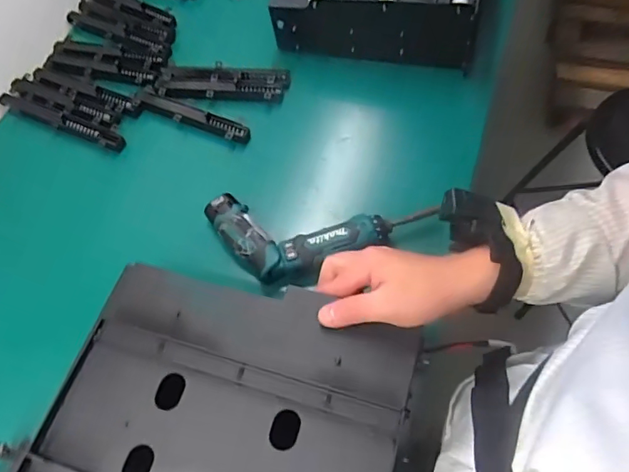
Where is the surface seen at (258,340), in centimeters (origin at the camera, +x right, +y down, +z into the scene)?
(-5.5, 10.3, 49.0)

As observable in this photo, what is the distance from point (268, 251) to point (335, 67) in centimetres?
32.8

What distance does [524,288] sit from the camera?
1.516 feet

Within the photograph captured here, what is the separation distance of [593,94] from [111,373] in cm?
150.1

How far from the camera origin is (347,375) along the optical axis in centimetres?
46.4

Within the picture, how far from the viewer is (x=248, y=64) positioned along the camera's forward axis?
0.761 meters

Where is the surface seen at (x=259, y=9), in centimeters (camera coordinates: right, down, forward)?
(-8.6, -35.1, 77.5)

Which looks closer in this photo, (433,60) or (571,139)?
(433,60)

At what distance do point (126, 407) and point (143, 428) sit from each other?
0.084ft

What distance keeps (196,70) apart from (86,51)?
0.586ft

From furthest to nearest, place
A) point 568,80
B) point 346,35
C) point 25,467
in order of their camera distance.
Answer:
point 568,80 > point 346,35 > point 25,467

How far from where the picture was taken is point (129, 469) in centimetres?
43.3

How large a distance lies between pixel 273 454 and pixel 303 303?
138 millimetres

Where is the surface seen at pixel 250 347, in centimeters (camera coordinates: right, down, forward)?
(-6.3, 10.9, 48.8)

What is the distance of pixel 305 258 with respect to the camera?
1.897ft

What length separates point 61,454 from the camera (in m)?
0.436

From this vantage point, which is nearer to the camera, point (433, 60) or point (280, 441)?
point (280, 441)

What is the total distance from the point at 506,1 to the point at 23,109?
122.8cm

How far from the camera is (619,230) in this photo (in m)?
0.431

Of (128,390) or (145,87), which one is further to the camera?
(145,87)

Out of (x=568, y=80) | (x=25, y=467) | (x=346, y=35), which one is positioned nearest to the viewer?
(x=25, y=467)

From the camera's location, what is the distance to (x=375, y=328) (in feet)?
1.554

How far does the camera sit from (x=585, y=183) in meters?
1.355
